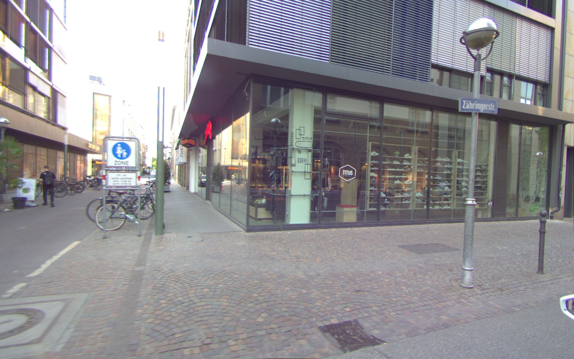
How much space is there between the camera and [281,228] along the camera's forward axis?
25.4 feet

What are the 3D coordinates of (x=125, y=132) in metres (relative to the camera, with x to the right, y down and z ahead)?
(-40.61, -11.75, 73.02)

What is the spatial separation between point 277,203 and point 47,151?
26343 millimetres

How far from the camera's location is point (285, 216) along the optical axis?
8456mm

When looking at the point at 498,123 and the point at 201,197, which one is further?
the point at 201,197

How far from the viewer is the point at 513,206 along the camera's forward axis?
1170 cm

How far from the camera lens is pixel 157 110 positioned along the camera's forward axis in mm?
6691

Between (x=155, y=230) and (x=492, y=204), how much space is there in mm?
11665

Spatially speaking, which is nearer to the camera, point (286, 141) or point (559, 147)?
point (286, 141)

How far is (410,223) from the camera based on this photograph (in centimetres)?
932

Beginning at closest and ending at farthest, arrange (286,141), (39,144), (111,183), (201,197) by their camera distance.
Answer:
(111,183) < (286,141) < (201,197) < (39,144)

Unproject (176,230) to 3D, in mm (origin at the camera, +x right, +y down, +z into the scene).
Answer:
(-2704, 1133, 7091)

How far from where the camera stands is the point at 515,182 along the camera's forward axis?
460 inches

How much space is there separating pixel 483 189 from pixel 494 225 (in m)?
2.21

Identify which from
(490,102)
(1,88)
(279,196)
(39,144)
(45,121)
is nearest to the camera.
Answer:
(490,102)

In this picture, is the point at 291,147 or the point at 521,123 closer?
the point at 291,147

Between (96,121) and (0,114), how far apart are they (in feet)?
177

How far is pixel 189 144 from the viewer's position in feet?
63.7

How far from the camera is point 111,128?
6138 cm

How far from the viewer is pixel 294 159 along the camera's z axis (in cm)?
836

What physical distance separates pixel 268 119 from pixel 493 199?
9.38 m

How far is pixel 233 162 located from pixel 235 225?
205cm

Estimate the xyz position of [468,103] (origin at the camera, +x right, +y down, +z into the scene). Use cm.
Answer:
(253, -106, 416)
